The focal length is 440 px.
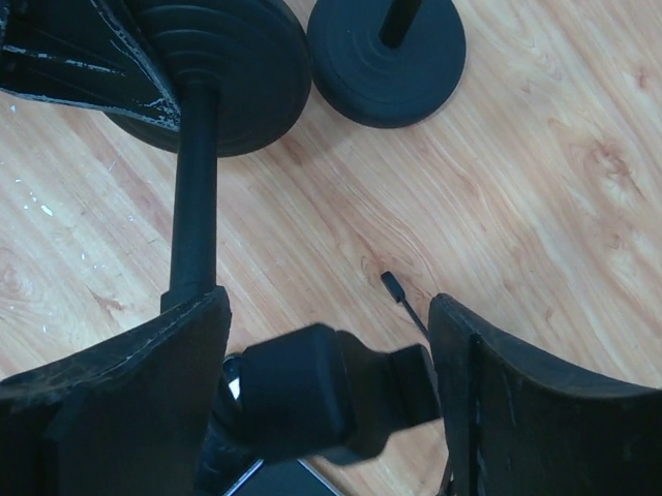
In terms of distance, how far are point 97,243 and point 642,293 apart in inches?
15.80

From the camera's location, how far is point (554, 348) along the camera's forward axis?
1.078 ft

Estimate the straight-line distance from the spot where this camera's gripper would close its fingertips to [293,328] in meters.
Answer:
0.170

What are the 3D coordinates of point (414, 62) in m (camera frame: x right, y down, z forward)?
(0.057, -0.126, 0.298)

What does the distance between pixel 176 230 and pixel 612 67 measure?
13.42 inches

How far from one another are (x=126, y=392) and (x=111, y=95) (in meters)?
0.169

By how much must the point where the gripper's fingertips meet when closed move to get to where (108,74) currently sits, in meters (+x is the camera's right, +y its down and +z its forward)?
(-0.096, -0.092, 0.045)

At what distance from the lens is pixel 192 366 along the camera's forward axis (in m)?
0.113

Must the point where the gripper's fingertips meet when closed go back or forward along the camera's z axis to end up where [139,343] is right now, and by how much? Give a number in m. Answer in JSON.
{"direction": "back", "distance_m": 0.053}

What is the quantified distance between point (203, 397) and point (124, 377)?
4.4 cm

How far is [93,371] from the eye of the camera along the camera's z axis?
0.080 meters

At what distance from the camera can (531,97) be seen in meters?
0.324

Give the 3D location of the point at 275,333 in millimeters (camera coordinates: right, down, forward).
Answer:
(-38, 60, 313)

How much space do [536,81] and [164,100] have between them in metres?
0.264

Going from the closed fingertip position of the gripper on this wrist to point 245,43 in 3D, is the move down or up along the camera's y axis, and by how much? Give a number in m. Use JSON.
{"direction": "up", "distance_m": 0.109}

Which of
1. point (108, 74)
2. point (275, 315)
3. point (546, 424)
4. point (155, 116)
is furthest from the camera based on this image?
point (275, 315)

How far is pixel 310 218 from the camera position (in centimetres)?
31.4

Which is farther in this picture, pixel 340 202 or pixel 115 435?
pixel 340 202

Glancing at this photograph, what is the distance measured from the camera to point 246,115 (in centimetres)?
23.0

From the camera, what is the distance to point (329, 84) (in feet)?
0.983

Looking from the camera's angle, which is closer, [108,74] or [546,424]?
[546,424]

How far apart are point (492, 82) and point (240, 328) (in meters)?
0.255

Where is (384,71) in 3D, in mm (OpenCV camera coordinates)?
(36, -119, 297)

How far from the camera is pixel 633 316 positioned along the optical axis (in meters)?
0.333

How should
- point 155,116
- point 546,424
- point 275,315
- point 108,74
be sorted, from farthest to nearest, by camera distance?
point 275,315, point 155,116, point 108,74, point 546,424

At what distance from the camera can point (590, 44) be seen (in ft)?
1.073

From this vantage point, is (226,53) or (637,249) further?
(637,249)
